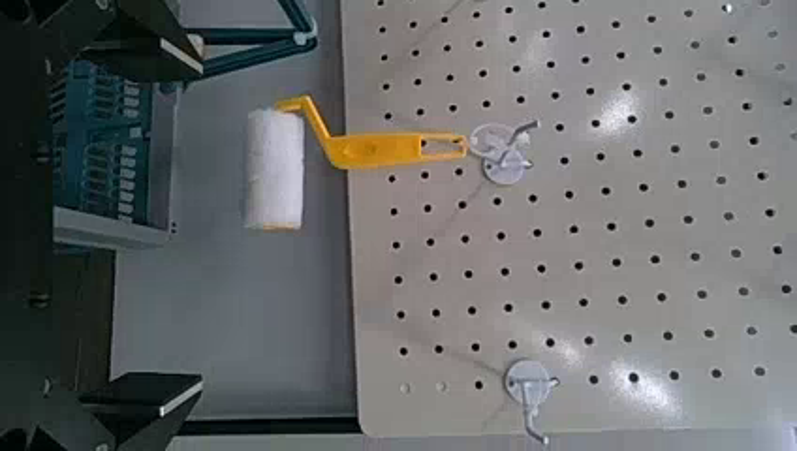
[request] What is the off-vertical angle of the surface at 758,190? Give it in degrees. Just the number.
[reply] 89
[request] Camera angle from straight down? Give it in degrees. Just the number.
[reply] 13
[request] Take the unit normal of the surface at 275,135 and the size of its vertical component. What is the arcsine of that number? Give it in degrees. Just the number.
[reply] 56
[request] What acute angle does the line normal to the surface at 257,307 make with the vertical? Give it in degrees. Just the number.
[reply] 0
